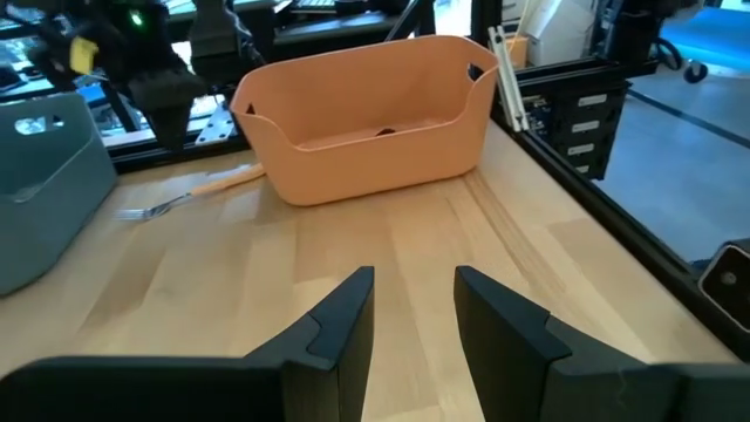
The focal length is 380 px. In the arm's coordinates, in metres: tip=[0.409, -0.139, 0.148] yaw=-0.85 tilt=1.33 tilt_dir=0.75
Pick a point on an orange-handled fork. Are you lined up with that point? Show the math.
Orange-handled fork: at (198, 190)
Spot straight below the gripper: below the picture
Offset right in the picture ≈ -0.257 m
Offset up in the picture ≈ 0.335 m
Picture right, in the arm's axes = (cos(yaw), sin(yaw)) = (cos(-0.85), sin(-0.85)) = (0.660, -0.751)
Picture up, in the arm's axes = (-sin(yaw), cos(yaw)) = (0.751, 0.660)
Move = offset right × picture right + offset up × picture up = -0.257 × (0.660, -0.751) + 0.335 × (0.751, 0.660) = (0.082, 0.414) m
Goal = tip + move = (0.409, -0.139) + (0.082, 0.414) = (0.491, 0.275) m
Length of the move = √(0.082² + 0.414²) = 0.422 m
Lined up (within 0.02 m)? 0.422 ≥ 0.02, so no
